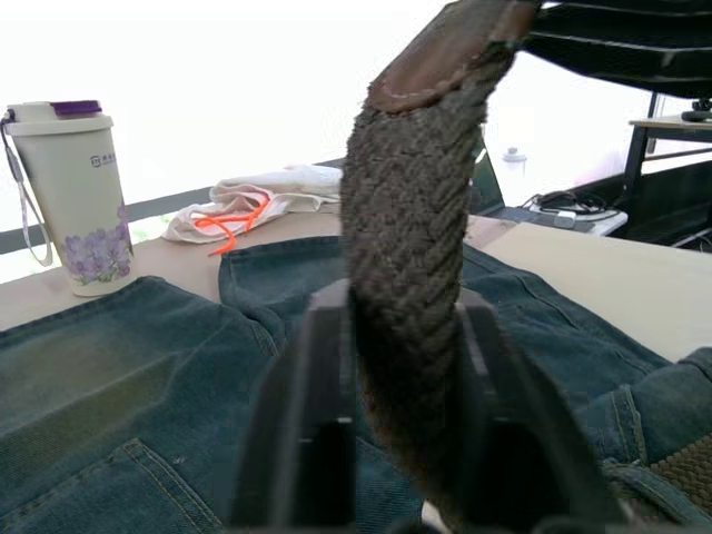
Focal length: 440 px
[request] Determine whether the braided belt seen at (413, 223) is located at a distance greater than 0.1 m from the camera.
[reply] No.
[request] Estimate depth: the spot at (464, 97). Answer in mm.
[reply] It's 73 mm away.
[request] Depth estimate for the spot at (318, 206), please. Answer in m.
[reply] That's 0.678 m.
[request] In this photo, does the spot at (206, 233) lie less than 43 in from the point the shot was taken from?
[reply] Yes.
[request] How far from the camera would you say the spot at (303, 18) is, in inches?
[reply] I'd say 36.5 in.
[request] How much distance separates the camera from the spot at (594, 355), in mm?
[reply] Close to 308 mm.
